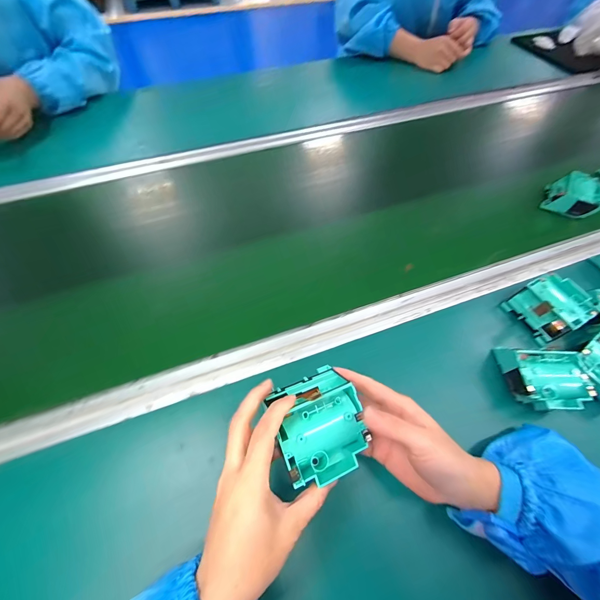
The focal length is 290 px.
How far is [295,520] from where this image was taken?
213 mm

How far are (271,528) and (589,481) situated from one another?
0.258 metres

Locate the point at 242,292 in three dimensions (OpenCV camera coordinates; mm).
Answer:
(-172, -24, 891)

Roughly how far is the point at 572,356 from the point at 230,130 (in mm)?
1182

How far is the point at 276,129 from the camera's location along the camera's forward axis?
1.114 metres

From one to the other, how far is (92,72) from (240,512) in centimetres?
91.6

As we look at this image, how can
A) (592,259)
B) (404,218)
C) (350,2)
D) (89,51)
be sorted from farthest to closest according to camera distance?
(404,218) > (350,2) > (89,51) > (592,259)

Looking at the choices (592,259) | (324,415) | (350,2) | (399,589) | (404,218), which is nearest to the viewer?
(324,415)

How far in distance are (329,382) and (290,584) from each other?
0.739 ft

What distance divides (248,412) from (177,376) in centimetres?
17.4

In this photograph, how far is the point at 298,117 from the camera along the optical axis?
1073mm

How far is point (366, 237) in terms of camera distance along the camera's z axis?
5.476 feet

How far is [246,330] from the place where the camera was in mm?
889

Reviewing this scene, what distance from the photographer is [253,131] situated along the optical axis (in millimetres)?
1121

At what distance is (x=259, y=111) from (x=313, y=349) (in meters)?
1.028

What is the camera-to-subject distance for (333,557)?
13.12 inches

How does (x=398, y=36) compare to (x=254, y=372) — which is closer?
(x=254, y=372)

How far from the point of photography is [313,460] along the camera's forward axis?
0.233 meters

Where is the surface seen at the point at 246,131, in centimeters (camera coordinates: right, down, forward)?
(-20.3, -64.4, 111.2)

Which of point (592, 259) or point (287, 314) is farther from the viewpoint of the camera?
point (287, 314)

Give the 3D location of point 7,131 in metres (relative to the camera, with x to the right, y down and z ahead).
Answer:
(-0.555, -0.323, 0.567)

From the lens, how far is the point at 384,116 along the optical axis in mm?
793
